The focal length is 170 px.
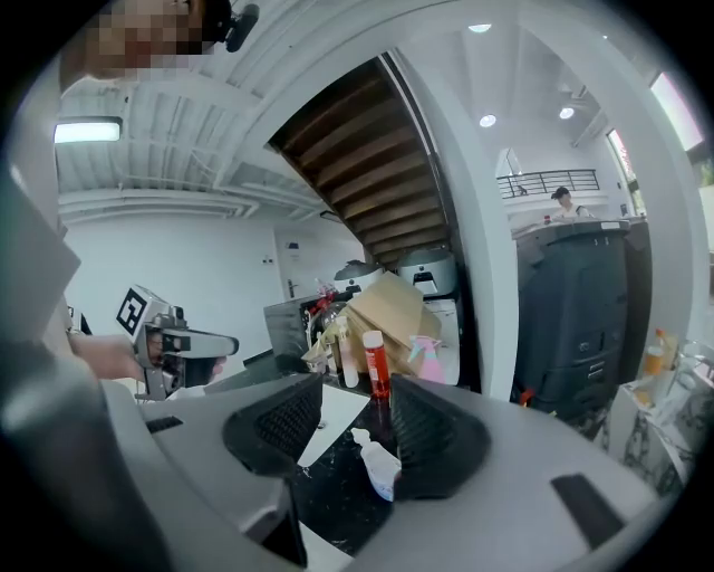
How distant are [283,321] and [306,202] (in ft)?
7.625

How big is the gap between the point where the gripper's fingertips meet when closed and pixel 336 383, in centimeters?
60.9

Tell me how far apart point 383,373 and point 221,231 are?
2777 millimetres

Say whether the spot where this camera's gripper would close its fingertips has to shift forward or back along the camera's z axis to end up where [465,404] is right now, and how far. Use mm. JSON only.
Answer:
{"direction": "back", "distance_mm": 52}

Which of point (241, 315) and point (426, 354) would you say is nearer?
point (426, 354)

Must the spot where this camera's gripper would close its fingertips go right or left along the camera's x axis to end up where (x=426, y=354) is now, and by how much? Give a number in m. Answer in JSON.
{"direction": "right", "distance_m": 0.197}

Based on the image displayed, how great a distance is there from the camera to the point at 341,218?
7.237 ft

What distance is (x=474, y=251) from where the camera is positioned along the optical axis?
963 millimetres

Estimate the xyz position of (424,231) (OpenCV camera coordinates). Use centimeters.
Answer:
(99.0, -84.2, 234.3)

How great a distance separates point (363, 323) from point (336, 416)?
366mm

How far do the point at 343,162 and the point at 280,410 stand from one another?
2.079 metres

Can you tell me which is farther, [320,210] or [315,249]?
[315,249]

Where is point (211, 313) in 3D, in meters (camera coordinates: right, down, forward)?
(-1.939, 0.333, 1.786)

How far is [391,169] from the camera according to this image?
1.570m

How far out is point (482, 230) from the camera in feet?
1.882

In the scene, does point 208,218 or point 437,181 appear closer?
point 437,181

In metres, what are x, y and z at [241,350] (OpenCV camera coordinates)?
(-1.682, 0.894, 2.052)

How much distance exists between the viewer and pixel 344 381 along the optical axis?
0.617m

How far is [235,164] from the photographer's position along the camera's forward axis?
4.287ft

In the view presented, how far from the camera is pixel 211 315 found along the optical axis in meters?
1.783

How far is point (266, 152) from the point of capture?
4.339 feet

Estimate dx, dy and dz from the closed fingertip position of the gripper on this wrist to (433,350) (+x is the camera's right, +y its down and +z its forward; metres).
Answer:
(0.215, 0.119, 0.320)

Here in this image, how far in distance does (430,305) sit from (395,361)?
670 mm

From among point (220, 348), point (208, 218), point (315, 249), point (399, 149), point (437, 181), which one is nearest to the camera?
point (220, 348)

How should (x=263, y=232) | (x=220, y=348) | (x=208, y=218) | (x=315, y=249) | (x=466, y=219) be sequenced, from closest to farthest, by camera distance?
1. (x=220, y=348)
2. (x=466, y=219)
3. (x=208, y=218)
4. (x=263, y=232)
5. (x=315, y=249)

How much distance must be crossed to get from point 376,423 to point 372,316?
317 mm

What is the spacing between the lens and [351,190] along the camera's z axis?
1837 millimetres
